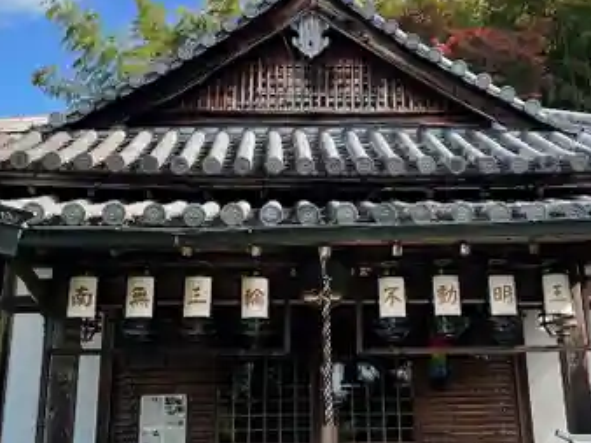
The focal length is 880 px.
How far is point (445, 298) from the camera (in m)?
7.461
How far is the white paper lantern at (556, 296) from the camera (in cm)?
754.7
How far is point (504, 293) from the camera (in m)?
7.539
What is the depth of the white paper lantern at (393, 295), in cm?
744.5
